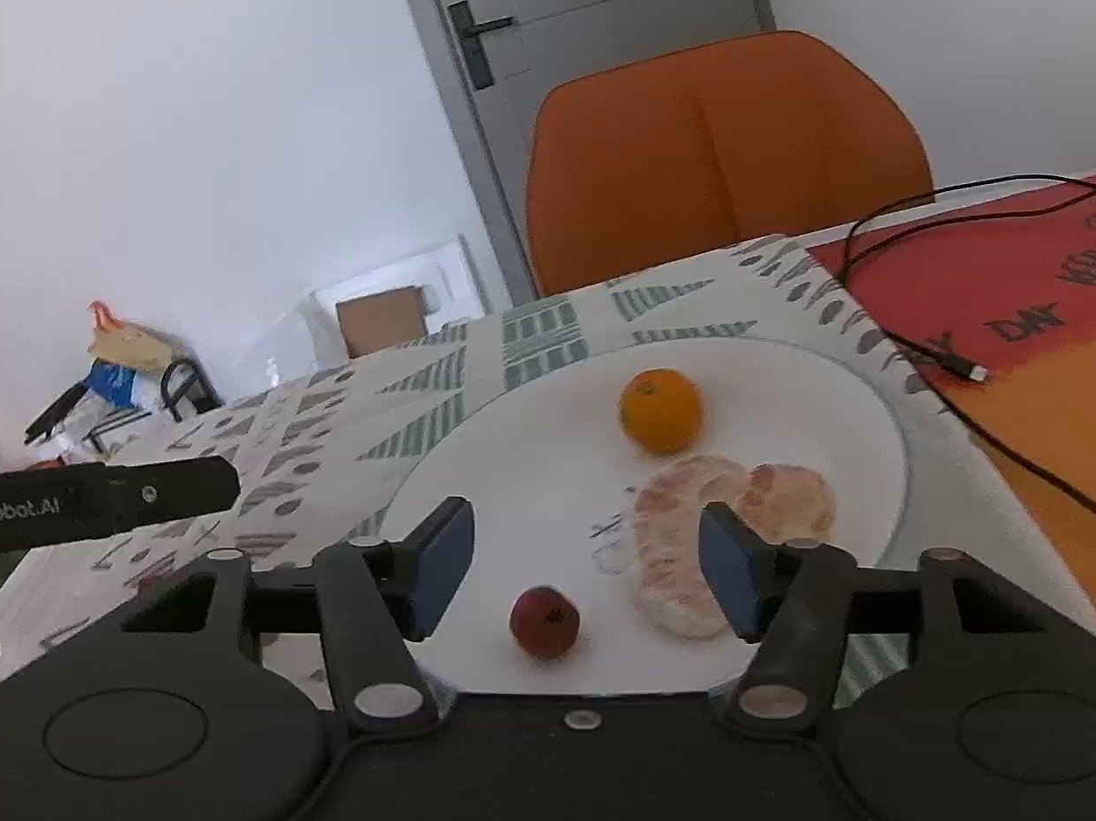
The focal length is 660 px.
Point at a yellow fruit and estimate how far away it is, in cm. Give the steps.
Pixel: (658, 407)
Endpoints: (661, 369), (661, 454)
Apparent size = 454 − 369 = 85 px
Actual size ≈ 3.8 cm
Distance = focal length × actual size ÷ apparent size = 660 × 3.8 ÷ 85 = 29.5 cm
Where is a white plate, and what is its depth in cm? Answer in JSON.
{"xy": [546, 467], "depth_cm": 30.1}
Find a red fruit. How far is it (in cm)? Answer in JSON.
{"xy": [542, 618], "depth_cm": 20.7}
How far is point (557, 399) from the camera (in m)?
0.318
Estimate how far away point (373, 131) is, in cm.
155.5
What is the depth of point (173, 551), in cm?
33.6
